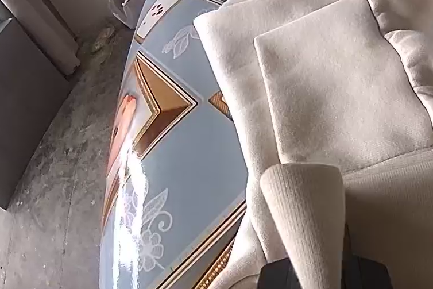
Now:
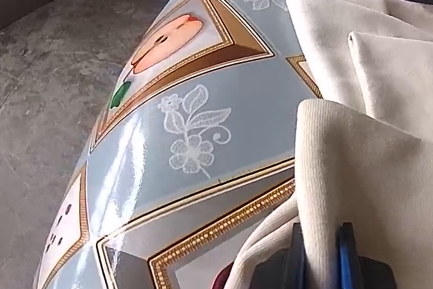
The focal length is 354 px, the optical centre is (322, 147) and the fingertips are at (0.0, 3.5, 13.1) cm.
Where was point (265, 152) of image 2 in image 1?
[202, 223]
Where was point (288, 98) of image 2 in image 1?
[220, 147]
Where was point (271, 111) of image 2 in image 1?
[201, 172]
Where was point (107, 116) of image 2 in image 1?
[101, 225]
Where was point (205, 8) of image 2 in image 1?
[137, 80]
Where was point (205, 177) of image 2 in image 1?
[161, 269]
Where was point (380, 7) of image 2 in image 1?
out of view
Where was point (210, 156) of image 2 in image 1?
[160, 247]
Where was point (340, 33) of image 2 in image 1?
[250, 42]
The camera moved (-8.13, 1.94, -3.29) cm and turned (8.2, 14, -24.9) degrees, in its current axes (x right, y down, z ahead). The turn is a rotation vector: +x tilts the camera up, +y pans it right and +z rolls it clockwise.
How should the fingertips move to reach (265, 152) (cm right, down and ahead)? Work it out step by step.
Same point in image 1: (202, 223)
Lens distortion: small
Without the rotation = (202, 223) rotated by (-8.2, -14, 24.9) degrees = (53, 201)
Disparity in x = 53 - 265 = -212 px
Pixels from centre = 53 - 322 = -269 px
Depth = (focal length × move right - pixels from centre × move ahead) / disparity = (354 × (-8.13) - (-269) × (-3.29)) / (-212) = (-2878.02 - 885.01) / (-212) = -3763.03 / (-212) = 17.8 cm
Right of the camera = (x - centre x) × depth / focal length = (265 - 322) × 17.8 / 354 = -2.9 cm
Down from the camera = (y - centre y) × depth / focal length = (152 - 147) × 17.8 / 354 = 0.3 cm
From the fingertips = (right, down, depth) - fingertips = (-2.9, 0.3, 17.8) - (0.0, 3.5, 13.1) = (-2.9, -3.2, 4.7) cm
Would the fingertips close on that exact spot? no
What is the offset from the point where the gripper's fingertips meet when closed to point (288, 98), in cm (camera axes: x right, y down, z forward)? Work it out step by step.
Same point in image 1: (220, 147)
Lens distortion: small
Without the rotation = (220, 147) rotated by (-8.2, -14, 24.9) degrees = (119, 131)
Disparity in x = 119 - 288 = -169 px
Pixels from centre = 119 - 322 = -203 px
Depth = (focal length × move right - pixels from centre × move ahead) / disparity = (354 × (-8.13) - (-203) × (-3.29)) / (-169) = (-2878.02 - 667.87) / (-169) = -3545.89 / (-169) = 21.0 cm
Right of the camera = (x - centre x) × depth / focal length = (288 - 322) × 21.0 / 354 = -2.0 cm
Down from the camera = (y - centre y) × depth / focal length = (98 - 147) × 21.0 / 354 = -2.9 cm
From the fingertips = (right, down, depth) - fingertips = (-2.0, -2.9, 21.0) - (0.0, 3.5, 13.1) = (-2.0, -6.4, 7.9) cm
Would the fingertips close on that exact spot? no
